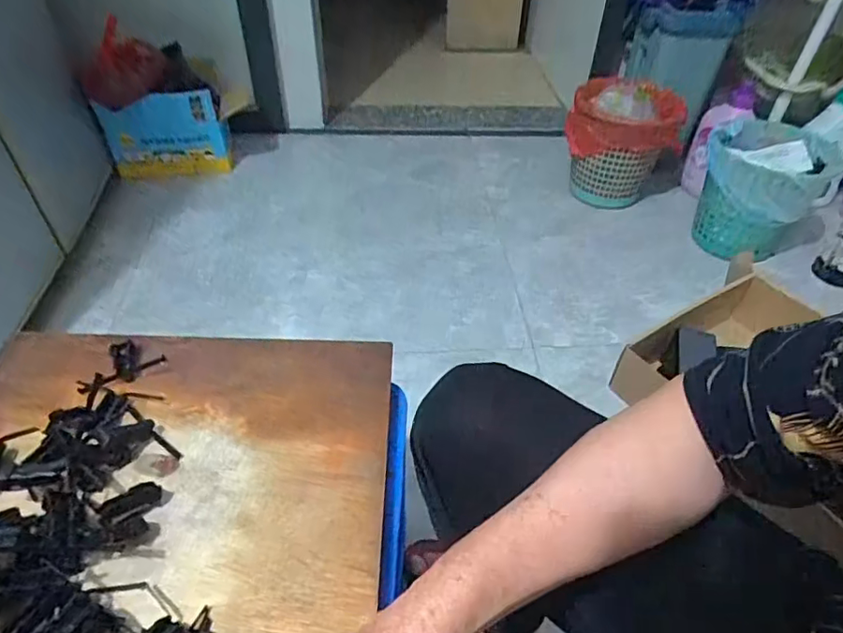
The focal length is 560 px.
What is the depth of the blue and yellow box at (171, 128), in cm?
138.3
